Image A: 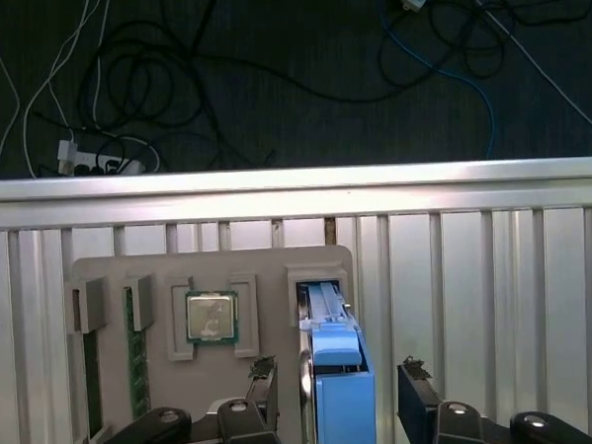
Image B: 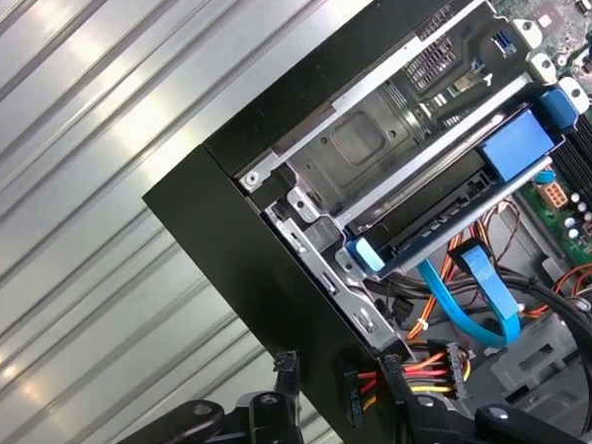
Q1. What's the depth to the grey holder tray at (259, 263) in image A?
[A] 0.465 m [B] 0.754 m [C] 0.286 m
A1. [C] 0.286 m

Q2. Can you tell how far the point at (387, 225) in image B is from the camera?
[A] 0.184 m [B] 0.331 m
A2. [A] 0.184 m

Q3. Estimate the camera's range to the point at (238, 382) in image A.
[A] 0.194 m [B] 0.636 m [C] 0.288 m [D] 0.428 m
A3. [C] 0.288 m

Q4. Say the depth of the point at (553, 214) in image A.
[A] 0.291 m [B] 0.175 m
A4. [A] 0.291 m

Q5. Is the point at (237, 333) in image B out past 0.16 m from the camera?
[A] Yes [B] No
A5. [A] Yes

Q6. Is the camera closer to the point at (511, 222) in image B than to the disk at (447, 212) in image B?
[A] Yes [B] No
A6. [B] No

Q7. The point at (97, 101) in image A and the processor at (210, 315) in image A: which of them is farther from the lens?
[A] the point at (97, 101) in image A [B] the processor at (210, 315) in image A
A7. [A] the point at (97, 101) in image A

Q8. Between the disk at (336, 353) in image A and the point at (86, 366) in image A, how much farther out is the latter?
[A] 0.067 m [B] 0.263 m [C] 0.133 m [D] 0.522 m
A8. [C] 0.133 m

